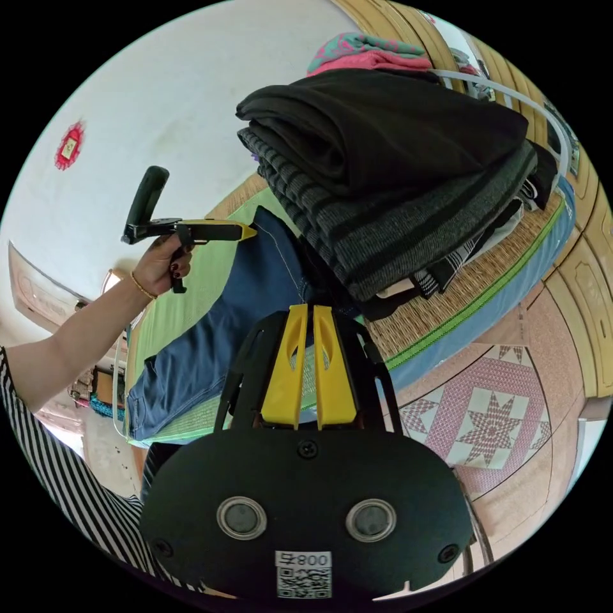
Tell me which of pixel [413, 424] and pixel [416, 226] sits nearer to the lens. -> pixel [416, 226]
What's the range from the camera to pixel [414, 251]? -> 11.0cm
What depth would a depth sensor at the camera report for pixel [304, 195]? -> 12.2cm
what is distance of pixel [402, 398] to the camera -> 79.7cm
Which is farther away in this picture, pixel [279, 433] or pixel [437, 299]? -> pixel [437, 299]
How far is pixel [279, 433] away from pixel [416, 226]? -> 14.2cm
